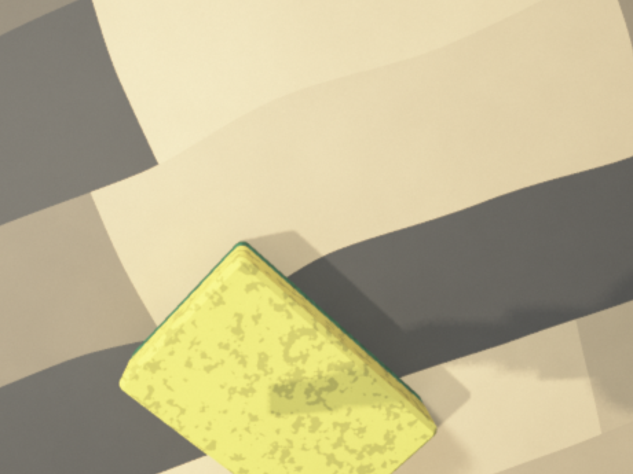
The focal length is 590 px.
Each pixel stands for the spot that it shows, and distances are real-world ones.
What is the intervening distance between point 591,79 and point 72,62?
6.61 inches

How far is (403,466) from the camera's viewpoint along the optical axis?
0.762 ft

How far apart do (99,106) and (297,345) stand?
0.100 meters

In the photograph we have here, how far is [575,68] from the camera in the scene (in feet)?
0.665

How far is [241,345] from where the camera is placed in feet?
0.614

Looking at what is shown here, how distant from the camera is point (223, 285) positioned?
0.182m

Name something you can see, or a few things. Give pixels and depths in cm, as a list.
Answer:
- sponge (278, 392): 19.2 cm

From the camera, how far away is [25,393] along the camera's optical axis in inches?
8.25

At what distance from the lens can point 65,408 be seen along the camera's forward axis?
0.212 m

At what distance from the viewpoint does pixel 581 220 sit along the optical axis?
0.215 metres

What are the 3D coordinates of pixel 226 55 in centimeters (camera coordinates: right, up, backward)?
(-2.9, 5.7, -19.0)

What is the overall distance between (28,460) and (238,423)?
0.090m

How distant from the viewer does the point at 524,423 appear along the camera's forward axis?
0.233m

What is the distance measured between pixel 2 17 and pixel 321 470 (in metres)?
0.179

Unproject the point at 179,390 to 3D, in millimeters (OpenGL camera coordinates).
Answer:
(-45, -50, -189)
